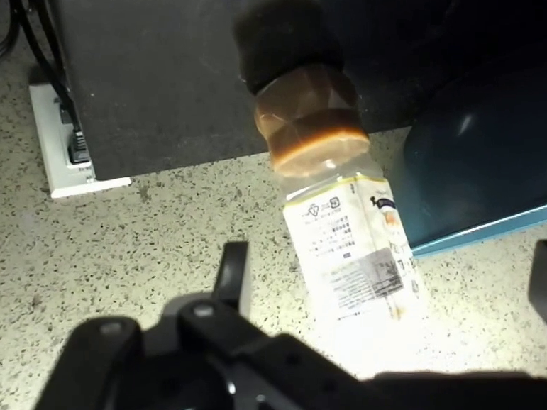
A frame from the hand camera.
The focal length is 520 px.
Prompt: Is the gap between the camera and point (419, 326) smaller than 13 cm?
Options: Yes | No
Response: No

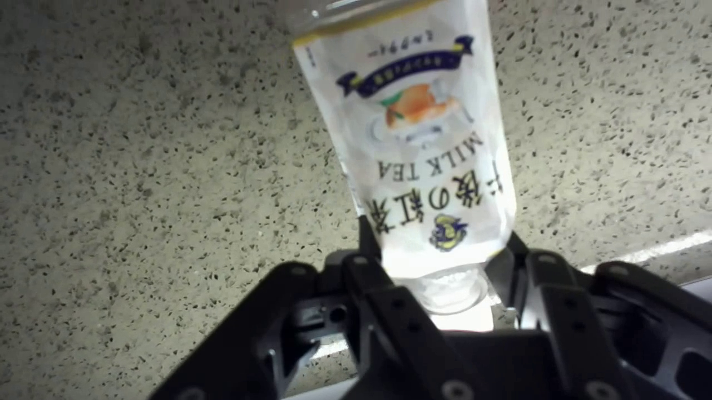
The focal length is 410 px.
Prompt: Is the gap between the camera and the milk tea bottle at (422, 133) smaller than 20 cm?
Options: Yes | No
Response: Yes

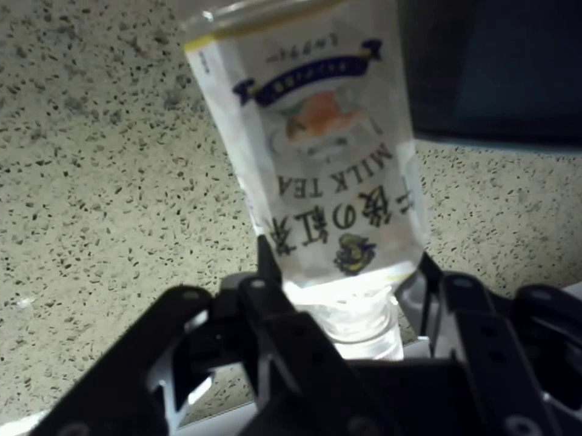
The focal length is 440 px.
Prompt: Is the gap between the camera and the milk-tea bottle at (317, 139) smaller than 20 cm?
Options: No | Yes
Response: Yes

